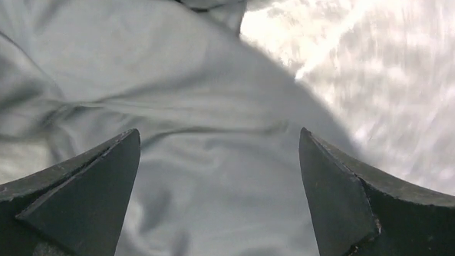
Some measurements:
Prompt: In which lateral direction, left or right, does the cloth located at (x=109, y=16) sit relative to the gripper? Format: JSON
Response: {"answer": "left"}

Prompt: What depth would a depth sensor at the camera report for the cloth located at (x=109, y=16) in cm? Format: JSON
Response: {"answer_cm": 28.4}

